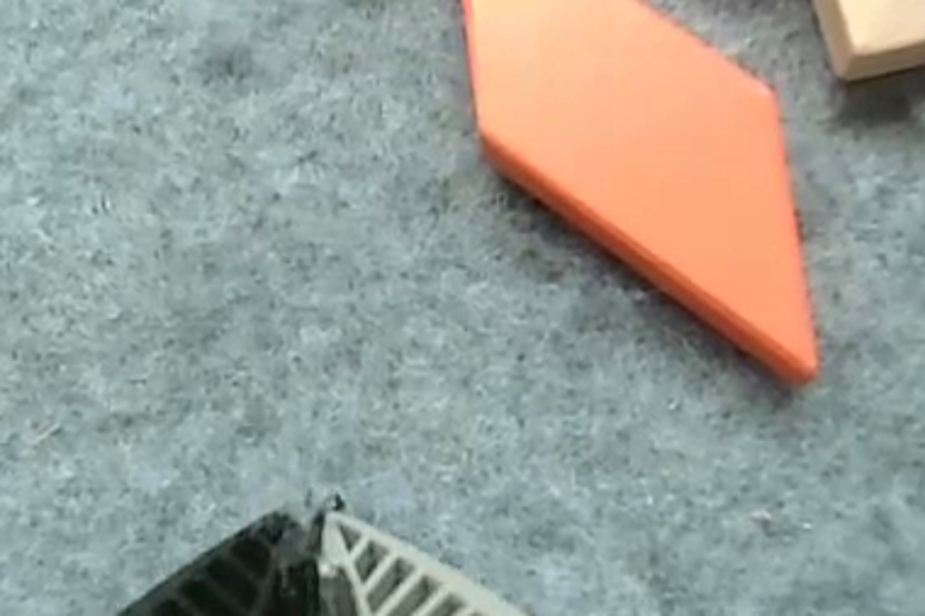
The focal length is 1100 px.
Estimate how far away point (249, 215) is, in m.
0.147
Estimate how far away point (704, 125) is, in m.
0.129
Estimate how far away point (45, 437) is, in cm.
14.9
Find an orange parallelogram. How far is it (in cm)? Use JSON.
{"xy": [636, 149], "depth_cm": 13.0}
